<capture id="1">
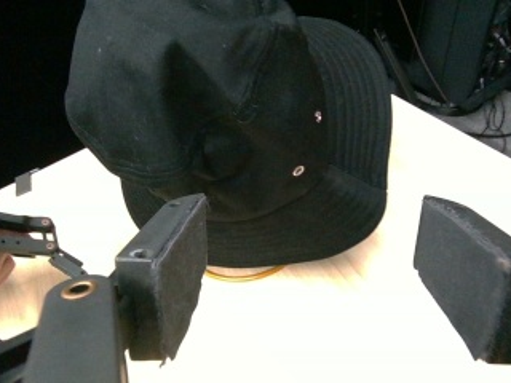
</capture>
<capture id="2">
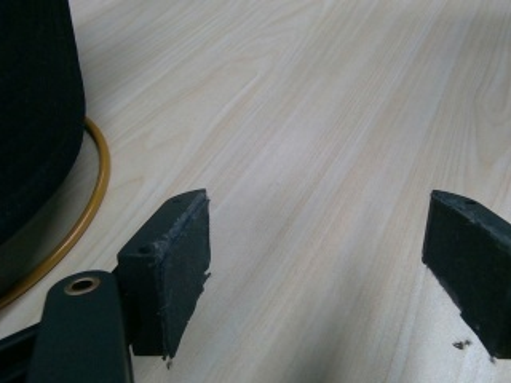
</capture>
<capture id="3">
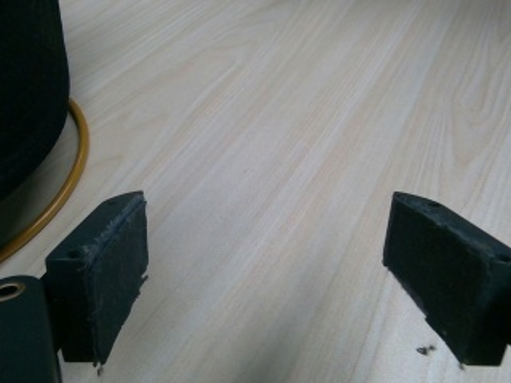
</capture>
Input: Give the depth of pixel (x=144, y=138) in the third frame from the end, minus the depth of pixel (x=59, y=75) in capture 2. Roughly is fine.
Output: 35 mm
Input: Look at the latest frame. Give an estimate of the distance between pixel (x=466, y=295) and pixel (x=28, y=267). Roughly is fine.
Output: About 169 mm
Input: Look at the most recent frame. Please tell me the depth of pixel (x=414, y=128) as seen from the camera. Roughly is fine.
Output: About 219 mm
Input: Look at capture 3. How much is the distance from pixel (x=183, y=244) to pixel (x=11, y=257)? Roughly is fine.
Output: About 80 mm
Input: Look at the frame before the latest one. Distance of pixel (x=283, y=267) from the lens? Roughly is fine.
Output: About 161 mm
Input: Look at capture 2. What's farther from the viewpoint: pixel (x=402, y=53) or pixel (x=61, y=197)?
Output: Pixel (x=402, y=53)
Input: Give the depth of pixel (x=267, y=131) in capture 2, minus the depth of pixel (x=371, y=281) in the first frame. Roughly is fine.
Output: -109 mm
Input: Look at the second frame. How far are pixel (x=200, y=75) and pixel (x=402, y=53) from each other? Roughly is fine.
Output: About 154 mm
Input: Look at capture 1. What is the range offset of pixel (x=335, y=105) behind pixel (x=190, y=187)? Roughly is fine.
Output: About 42 mm
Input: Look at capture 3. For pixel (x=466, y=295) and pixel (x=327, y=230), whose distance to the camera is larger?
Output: Pixel (x=327, y=230)
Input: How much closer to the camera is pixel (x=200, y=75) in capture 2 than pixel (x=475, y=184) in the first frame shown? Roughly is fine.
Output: 113 mm
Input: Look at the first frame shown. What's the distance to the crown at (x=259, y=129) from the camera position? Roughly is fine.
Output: About 200 mm
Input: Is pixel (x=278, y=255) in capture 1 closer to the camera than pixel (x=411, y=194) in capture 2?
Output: No
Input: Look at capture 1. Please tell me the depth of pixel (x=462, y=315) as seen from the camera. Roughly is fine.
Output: About 76 mm
